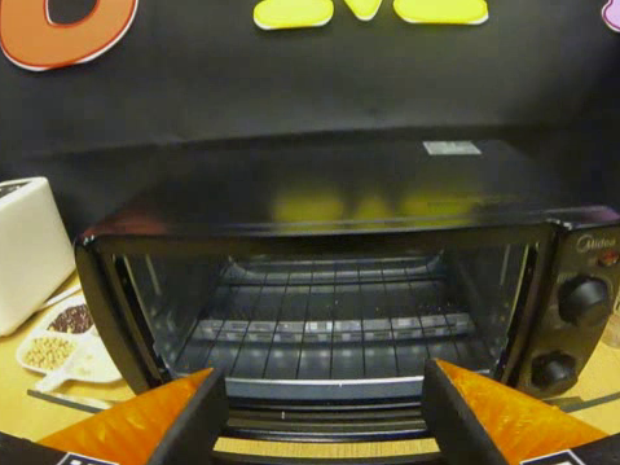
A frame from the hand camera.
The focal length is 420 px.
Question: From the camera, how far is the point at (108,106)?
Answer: 0.494 m.

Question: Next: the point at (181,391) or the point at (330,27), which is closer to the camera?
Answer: The point at (181,391).

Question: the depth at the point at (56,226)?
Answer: 0.470 m.

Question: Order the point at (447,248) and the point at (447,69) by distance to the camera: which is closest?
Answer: The point at (447,248).

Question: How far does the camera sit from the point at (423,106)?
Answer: 0.500 m.

